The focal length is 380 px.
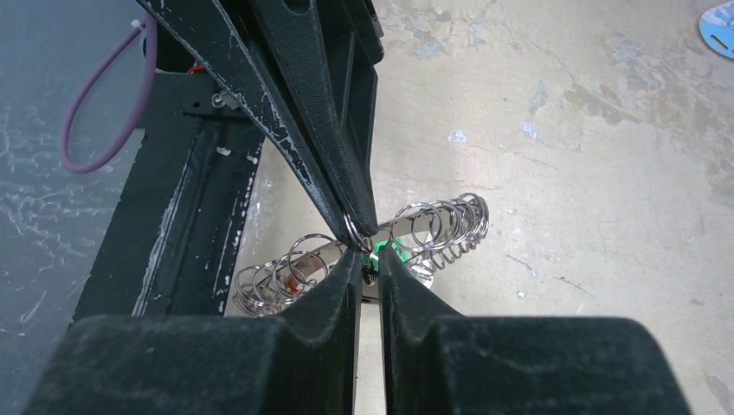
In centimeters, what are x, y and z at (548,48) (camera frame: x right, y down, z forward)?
(18.2, -17.2, 38.9)

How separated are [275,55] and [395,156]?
0.23 meters

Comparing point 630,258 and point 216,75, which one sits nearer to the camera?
point 216,75

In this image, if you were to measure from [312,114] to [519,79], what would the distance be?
12.56 inches

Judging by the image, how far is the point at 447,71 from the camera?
37.8cm

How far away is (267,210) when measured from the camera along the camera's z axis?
32.1cm

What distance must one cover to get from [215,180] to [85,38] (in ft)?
0.75

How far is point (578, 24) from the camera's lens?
0.40m

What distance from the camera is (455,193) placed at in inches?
12.90

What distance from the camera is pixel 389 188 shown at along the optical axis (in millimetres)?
329

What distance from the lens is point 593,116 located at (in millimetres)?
357

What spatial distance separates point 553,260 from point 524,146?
0.354 feet

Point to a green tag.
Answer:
(399, 245)

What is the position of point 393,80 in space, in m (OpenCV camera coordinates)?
(0.019, -0.132, 0.373)

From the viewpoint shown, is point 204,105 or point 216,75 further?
point 204,105

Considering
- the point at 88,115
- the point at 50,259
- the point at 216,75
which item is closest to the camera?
the point at 216,75

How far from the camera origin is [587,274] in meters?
0.30

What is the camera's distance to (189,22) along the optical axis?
0.357 feet
